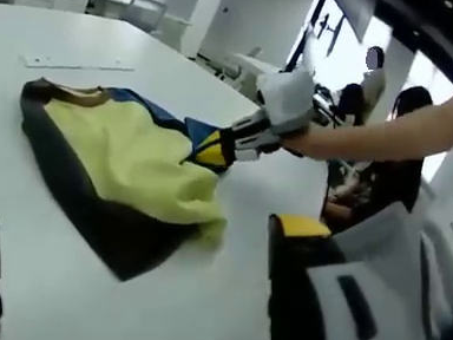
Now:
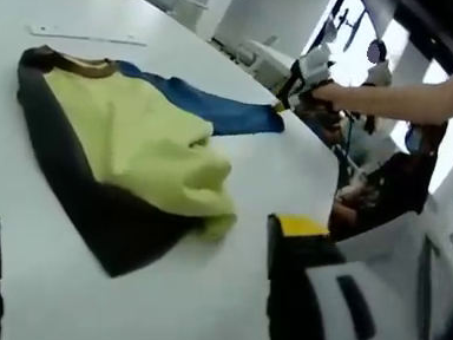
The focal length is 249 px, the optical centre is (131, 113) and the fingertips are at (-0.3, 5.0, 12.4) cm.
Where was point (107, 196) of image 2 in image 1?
[111, 211]
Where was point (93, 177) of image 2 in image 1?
[97, 196]
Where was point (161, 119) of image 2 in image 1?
[151, 140]
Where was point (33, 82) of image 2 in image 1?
[35, 114]
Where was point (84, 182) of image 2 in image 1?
[89, 200]
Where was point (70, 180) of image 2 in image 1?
[77, 199]
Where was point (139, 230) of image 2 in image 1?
[142, 238]
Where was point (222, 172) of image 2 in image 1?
[210, 185]
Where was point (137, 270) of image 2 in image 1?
[143, 274]
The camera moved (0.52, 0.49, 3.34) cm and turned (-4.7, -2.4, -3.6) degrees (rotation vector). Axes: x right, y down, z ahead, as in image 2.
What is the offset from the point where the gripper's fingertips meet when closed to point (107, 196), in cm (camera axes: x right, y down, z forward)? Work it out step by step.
Same point in image 1: (111, 211)
Lens distortion: too large to triangulate
Depth: about 20.2 cm
Right of the camera: about -2.0 cm
Down from the camera: about 7.0 cm
From the fingertips = (right, down, depth) - fingertips = (-2.0, 7.0, 20.2) - (-0.3, 5.0, 12.4) = (-1.7, 2.0, 7.8) cm
Would closing now pinch that exact spot? no
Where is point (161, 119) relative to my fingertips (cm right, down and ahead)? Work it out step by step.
Same point in image 1: (151, 140)
Lens distortion: small
Corrected for the turn = (151, 140) rotated by (4.7, 2.4, 3.6) degrees = (160, 121)
Parallax in y = 121 - 119 = 2 px, too small to triangulate
Depth: about 34.3 cm
Right of the camera = (x - centre x) * depth / focal length = (161 - 131) * 34.3 / 249 = 4.1 cm
Down from the camera = (y - centre y) * depth / focal length = (119 - 113) * 34.3 / 249 = 0.8 cm
From the fingertips = (right, down, depth) - fingertips = (4.1, 0.8, 34.3) - (-0.3, 5.0, 12.4) = (4.4, -4.2, 21.9) cm
Would closing now pinch that exact spot? no
